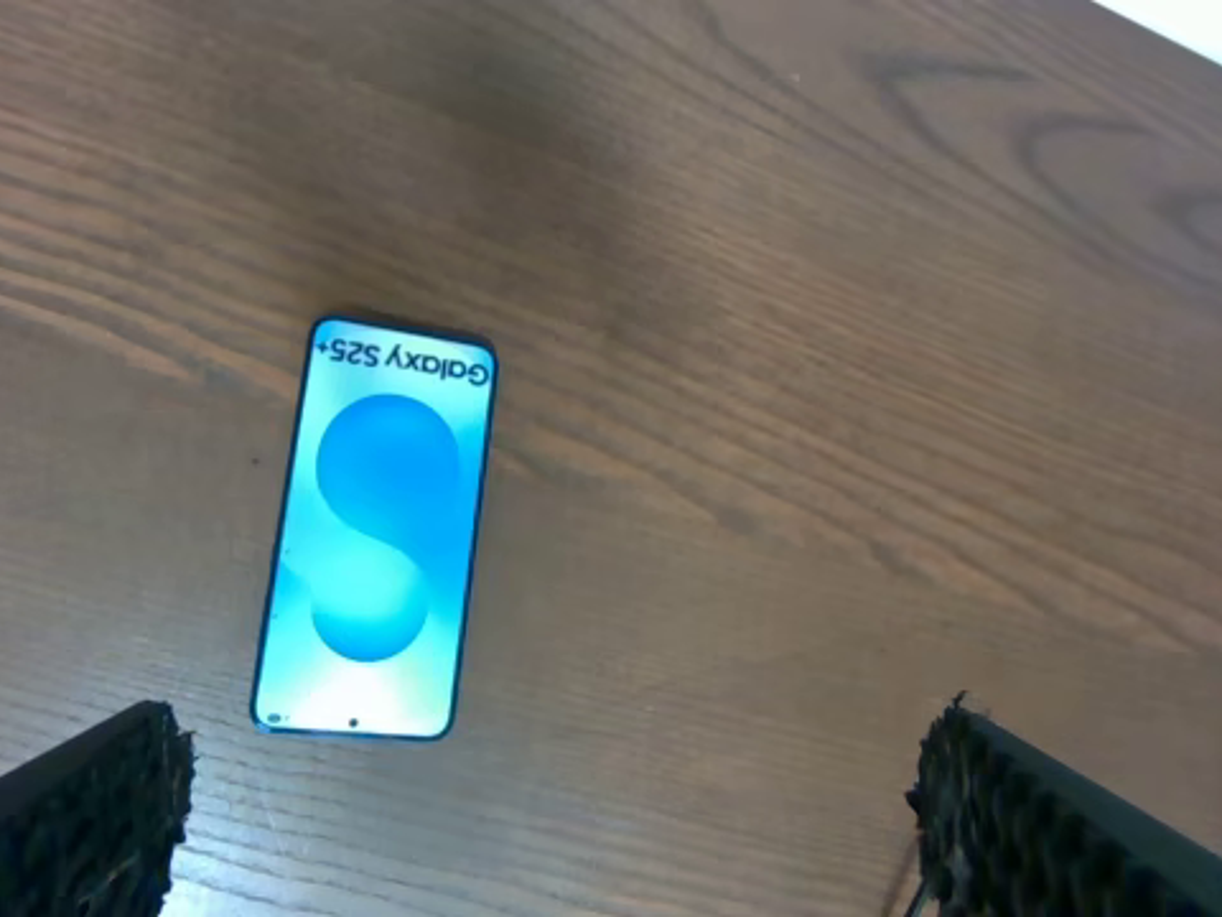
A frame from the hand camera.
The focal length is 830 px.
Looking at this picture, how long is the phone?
15.8cm

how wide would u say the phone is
7.5cm

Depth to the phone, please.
31.3cm

